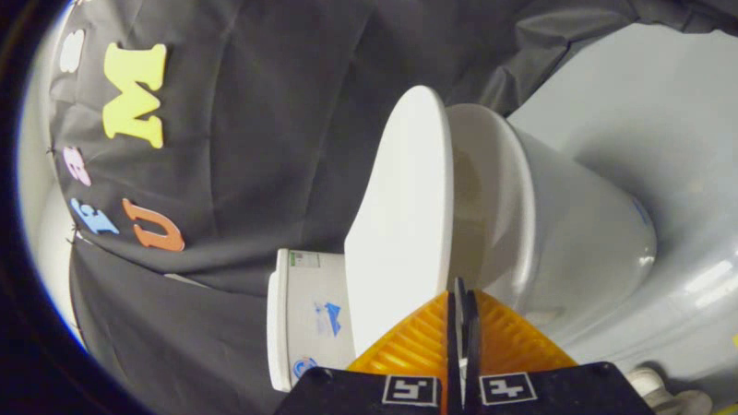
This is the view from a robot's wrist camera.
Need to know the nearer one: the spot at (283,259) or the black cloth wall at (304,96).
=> Pretty sure it's the spot at (283,259).
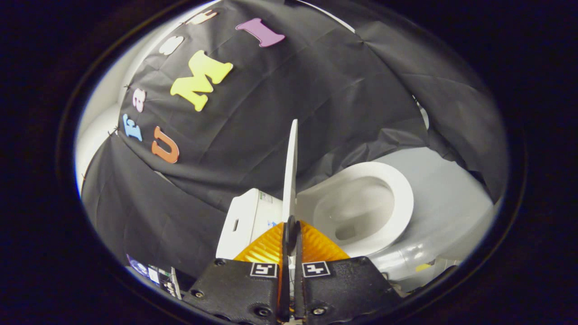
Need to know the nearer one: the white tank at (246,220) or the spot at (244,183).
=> Pretty sure it's the white tank at (246,220).
